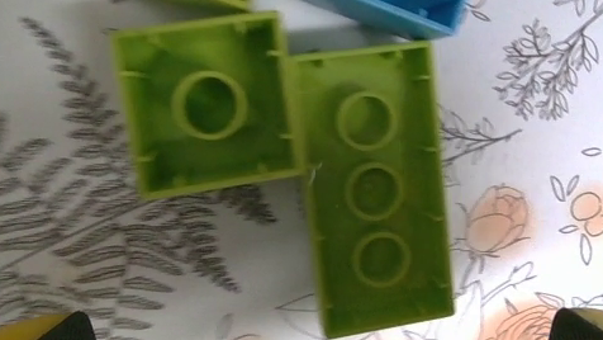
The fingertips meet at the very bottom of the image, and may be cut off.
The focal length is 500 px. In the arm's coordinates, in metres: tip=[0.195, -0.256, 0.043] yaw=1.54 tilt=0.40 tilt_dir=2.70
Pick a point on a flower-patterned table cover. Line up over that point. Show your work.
Flower-patterned table cover: pixel (577, 76)
Spot straight below the gripper: (300, 280)
Gap right in the image ~ 0.073 m
Gap up in the image ~ 0.050 m
Image right, in the arm's axes = (cos(yaw), sin(yaw)) = (cos(1.54), sin(1.54)) = (0.031, 1.000)
Image up, in the arm's axes = (-sin(yaw), cos(yaw)) = (-1.000, 0.031)
Move = gap right * image right + gap up * image up = 0.073 * (0.031, 1.000) + 0.050 * (-1.000, 0.031) = (-0.048, 0.075) m
New position = tip + move = (0.195, -0.256) + (-0.048, 0.075) = (0.147, -0.181) m
Distance to move = sqrt((-0.048)**2 + 0.075**2) = 0.089 m
Already lined up (within 0.02 m)? 0.089 >= 0.02, so no
